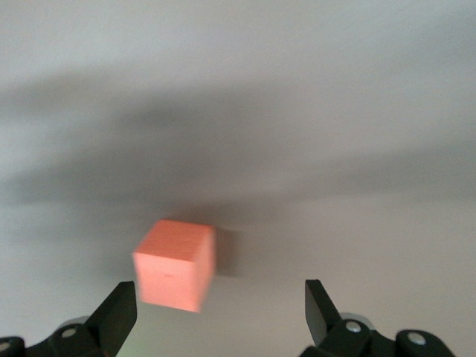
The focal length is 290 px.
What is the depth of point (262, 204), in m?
0.286
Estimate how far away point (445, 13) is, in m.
0.201
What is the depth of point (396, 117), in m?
0.234
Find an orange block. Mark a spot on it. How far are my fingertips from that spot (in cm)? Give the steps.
Where the fingertips would meet: pixel (220, 284), depth ≈ 16.4 cm
Orange block: pixel (174, 258), depth ≈ 25.1 cm
Ahead = object depth - fingertip depth = 25.1 - 16.4 = 8.7 cm
Right of the fingertips ≈ -4.6 cm
Down from the fingertips ≈ 0.9 cm
Distance = sqrt(ahead^2 + right^2 + down^2) = sqrt(8.7^2 + (-4.6)^2 + 0.9^2) = 9.9 cm
